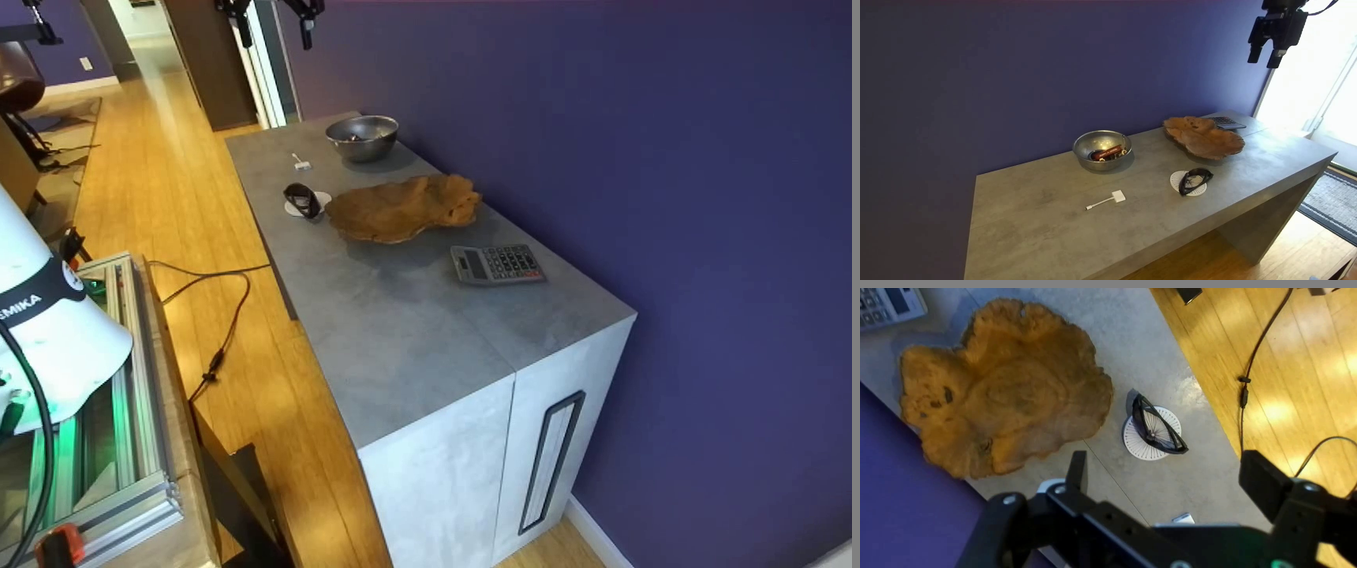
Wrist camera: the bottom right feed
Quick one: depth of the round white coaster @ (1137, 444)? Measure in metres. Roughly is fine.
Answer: 0.51
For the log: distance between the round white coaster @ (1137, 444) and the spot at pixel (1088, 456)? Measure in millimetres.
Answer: 93
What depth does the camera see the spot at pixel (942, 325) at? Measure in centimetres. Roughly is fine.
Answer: 43
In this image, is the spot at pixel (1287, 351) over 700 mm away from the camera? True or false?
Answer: True.
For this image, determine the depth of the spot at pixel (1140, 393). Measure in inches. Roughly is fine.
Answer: 19
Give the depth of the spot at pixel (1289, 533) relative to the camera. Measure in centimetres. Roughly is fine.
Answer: 8
